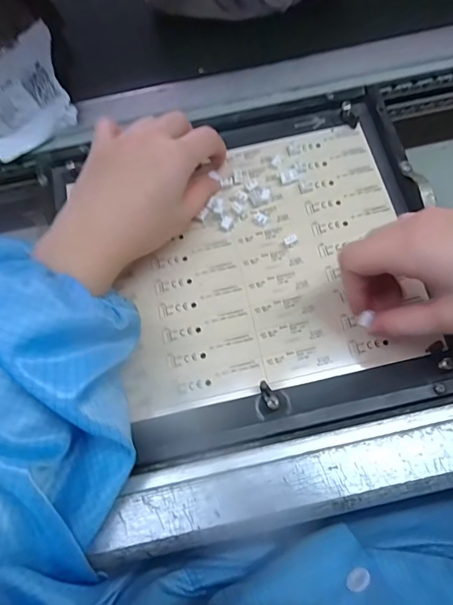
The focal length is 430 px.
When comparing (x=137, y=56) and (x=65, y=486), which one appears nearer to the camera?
(x=65, y=486)

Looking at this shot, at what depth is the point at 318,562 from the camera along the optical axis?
1.257 ft

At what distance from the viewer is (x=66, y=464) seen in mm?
275

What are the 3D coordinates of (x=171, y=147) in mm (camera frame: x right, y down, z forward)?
(-37, -104, 293)

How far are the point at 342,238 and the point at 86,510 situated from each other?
26.0 cm

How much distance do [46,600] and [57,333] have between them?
139 millimetres

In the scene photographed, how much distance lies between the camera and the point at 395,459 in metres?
0.266

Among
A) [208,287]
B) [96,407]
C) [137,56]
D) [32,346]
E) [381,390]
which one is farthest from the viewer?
[137,56]

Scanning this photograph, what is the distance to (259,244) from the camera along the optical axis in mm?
340

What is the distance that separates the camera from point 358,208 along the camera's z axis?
343 millimetres

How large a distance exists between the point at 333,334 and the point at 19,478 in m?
0.213

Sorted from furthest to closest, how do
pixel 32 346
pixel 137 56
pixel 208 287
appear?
pixel 137 56 > pixel 208 287 > pixel 32 346

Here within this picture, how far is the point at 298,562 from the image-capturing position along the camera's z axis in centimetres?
39.4

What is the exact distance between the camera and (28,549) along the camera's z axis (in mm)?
231

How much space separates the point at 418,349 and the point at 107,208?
0.757 ft

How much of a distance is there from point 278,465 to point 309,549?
0.653 feet

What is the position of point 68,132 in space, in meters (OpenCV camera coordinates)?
(-0.139, -0.150, 0.389)

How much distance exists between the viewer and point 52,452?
0.247 m

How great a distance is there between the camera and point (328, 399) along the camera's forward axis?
0.295 metres

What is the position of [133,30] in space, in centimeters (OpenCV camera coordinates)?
(-11.0, -32.5, 52.3)

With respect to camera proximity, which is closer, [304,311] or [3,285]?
[3,285]

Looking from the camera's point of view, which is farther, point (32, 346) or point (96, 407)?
point (96, 407)

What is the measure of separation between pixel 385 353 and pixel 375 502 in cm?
9.9
